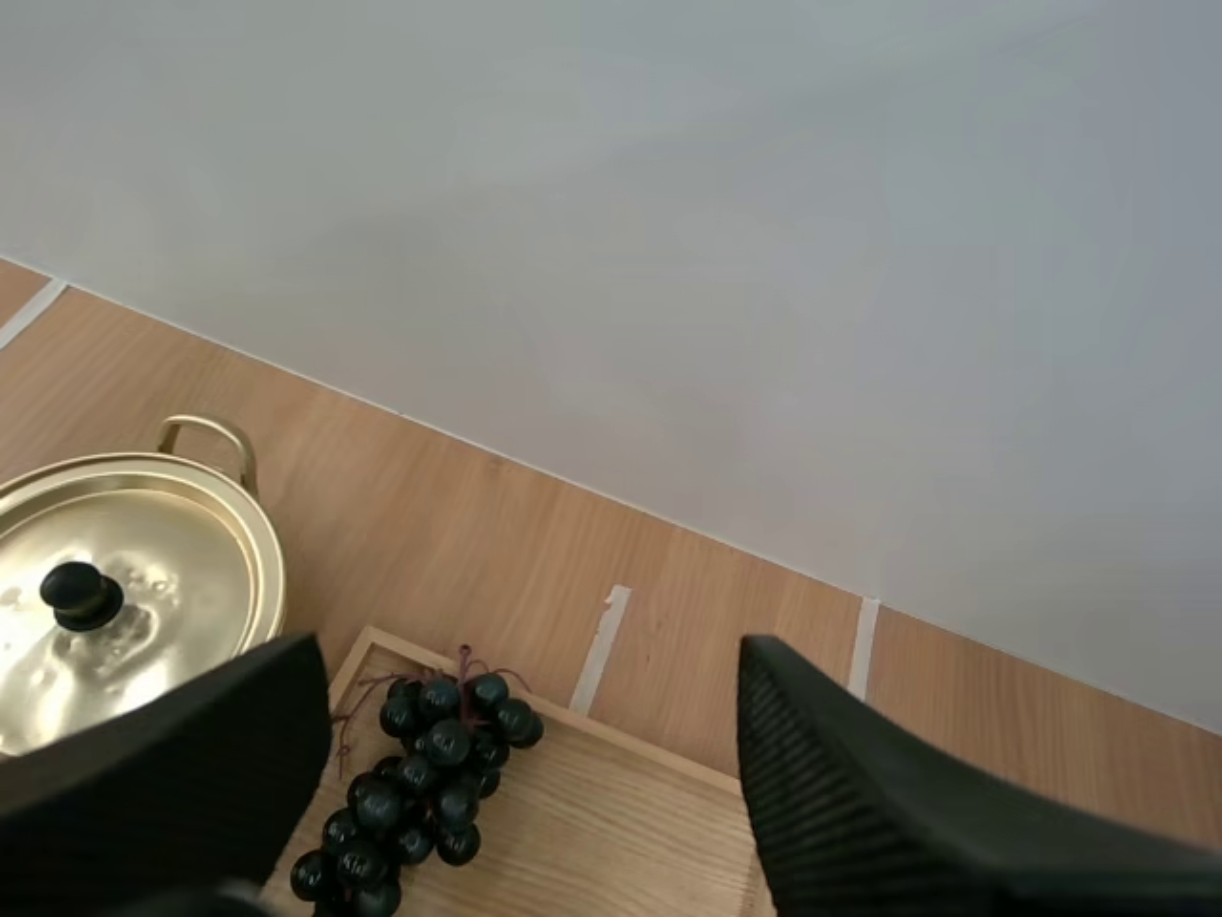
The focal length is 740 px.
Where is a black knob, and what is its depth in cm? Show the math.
Pixel: (83, 597)
Edge pixels: (53, 568), (106, 621)
Size in pixels = √((106 - 53)² + (621 - 568)²) = 75 px
True size ≈ 3.3 cm
Distance = focal length · true size / size in pixels = 740 · 3.3 / 75 = 32.6 cm
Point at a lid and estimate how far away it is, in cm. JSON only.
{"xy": [142, 564], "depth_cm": 36.3}
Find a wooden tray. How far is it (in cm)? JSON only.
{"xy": [604, 822], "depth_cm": 40.0}
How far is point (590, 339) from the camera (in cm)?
39.5
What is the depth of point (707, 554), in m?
0.508
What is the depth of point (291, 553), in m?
0.457
